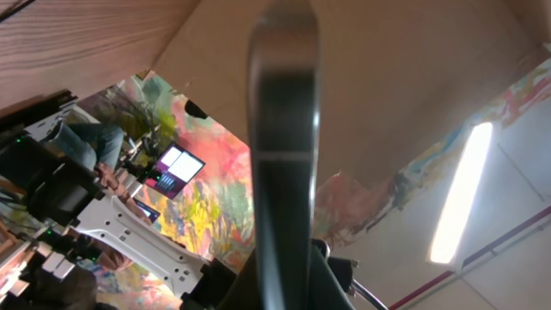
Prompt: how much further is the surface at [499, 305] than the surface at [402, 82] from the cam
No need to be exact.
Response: 1.8 m

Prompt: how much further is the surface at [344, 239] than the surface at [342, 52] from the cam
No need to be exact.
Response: 2.2 m

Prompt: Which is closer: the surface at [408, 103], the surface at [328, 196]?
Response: The surface at [408, 103]

